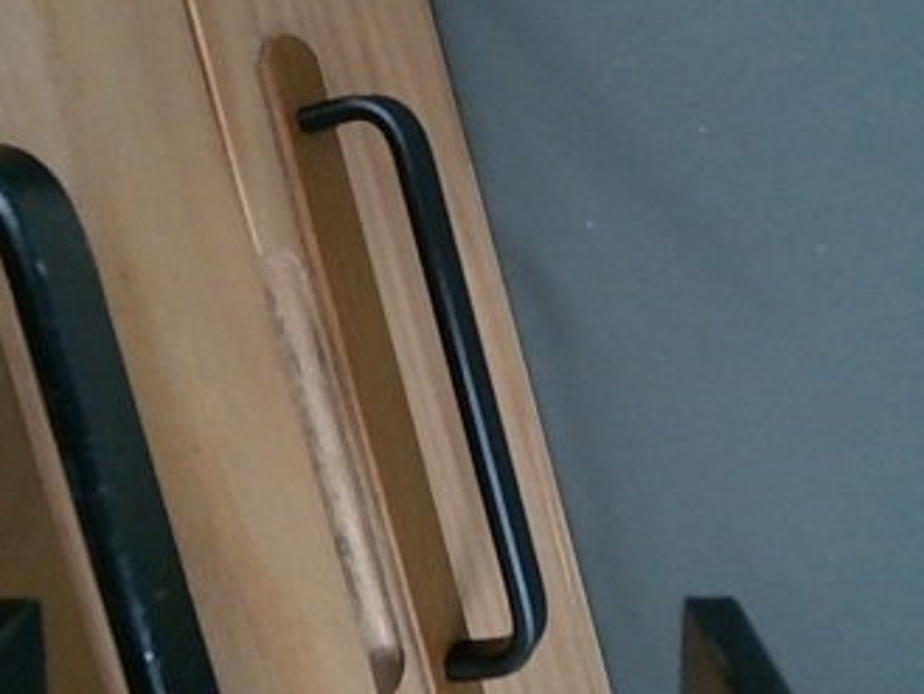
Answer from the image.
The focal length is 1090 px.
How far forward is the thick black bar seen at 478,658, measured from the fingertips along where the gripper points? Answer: 14.1 centimetres
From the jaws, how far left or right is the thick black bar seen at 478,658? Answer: 2.6 centimetres to the right
